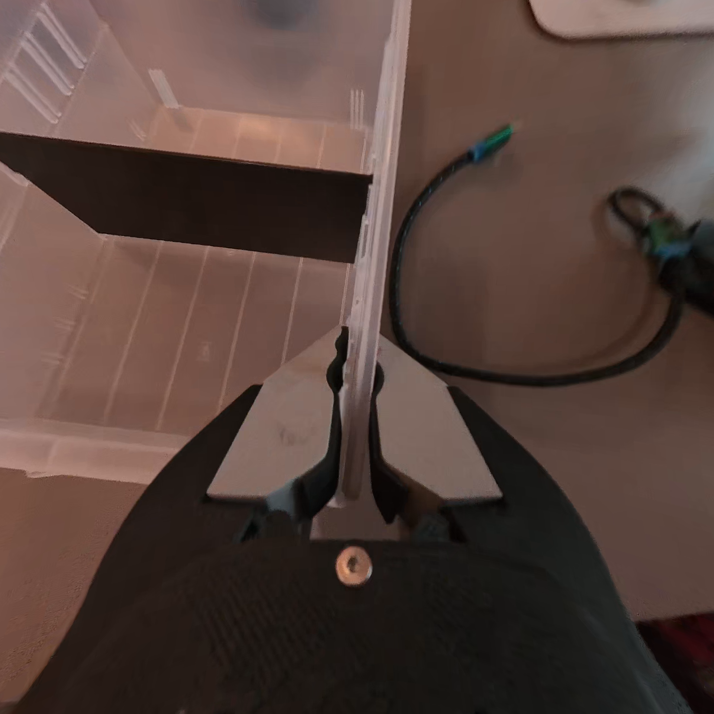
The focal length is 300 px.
From where the picture was taken, the spot at [686, 527] is about 0.178 metres away.
Along the camera's viewing axis, the spot at [37, 228] is 0.177 metres out.
The camera is separated from the spot at [638, 316] by 0.213 metres.
The distance between the camera and the spot at [284, 107] comes out to 0.240 metres.
The actual distance between the spot at [686, 527] and the spot at [638, 316] is close to 0.135 metres.
Looking through the camera, the spot at [189, 234] is about 0.200 metres away.
The z-distance from the camera to the spot at [407, 615] is 0.044 metres.
